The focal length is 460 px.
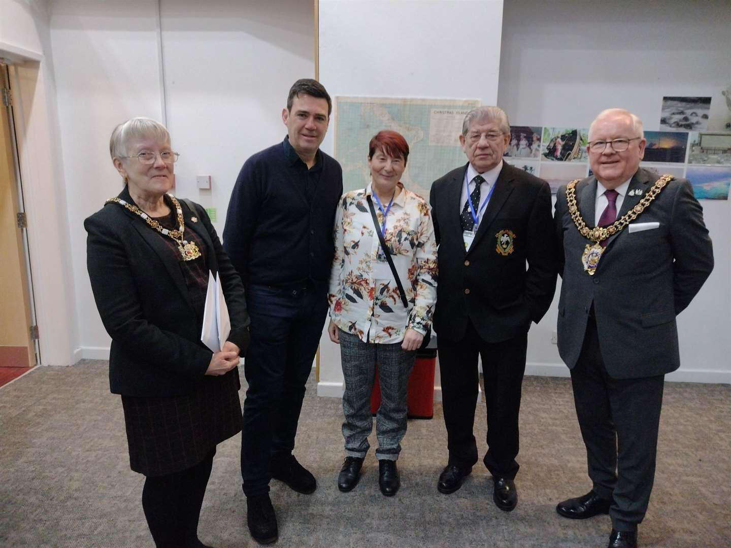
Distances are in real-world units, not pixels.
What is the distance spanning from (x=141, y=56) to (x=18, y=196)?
4.40 ft

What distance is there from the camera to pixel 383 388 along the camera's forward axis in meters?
2.10

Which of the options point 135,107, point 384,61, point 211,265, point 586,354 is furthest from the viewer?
point 135,107

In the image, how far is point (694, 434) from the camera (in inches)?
108

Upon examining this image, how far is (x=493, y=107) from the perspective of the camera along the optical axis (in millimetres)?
1810

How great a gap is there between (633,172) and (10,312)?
407 centimetres

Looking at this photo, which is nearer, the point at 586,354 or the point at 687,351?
the point at 586,354

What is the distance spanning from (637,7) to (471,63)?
4.43 ft

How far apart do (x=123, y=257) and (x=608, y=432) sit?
1904mm

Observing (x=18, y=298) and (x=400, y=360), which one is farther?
(x=18, y=298)

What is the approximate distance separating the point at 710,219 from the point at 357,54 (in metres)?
2.77

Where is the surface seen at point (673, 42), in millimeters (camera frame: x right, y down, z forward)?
(2108, -1583, 3176)

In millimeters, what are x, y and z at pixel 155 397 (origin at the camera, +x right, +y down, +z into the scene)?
(-608, 357, 1341)

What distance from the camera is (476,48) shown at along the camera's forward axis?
9.20 ft

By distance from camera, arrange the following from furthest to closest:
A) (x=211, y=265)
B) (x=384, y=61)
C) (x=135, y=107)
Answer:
(x=135, y=107)
(x=384, y=61)
(x=211, y=265)

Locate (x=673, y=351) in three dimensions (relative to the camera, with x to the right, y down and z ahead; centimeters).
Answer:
(110, 28, 165)

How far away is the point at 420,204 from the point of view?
6.31 ft

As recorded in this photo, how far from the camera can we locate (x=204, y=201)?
3477 mm

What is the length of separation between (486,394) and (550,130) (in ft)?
7.03

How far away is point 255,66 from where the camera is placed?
3.30 metres

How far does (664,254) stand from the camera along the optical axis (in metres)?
1.62

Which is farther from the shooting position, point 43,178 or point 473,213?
point 43,178

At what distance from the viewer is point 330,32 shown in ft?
9.18
